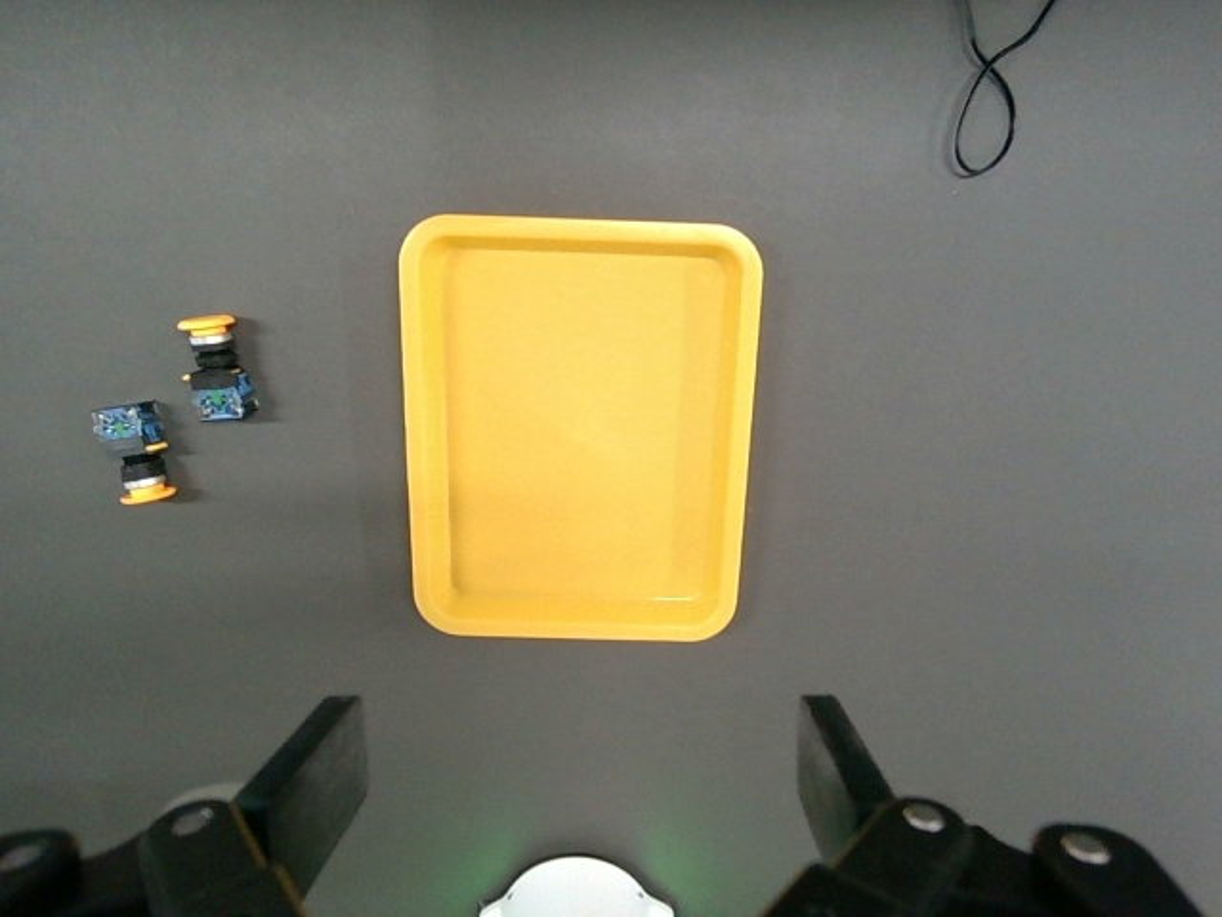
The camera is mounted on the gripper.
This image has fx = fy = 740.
### What's the minimum gripper opening that fits around the yellow tray @ (577, 447)?
roughly 10.5 in

### Estimate the camera's range to the yellow tray @ (577, 447).
roughly 23.8 in

### Judging from the image, how far is the yellow-capped buttons @ (136, 451) from the yellow tray @ (577, 447)?
roughly 14.0 in

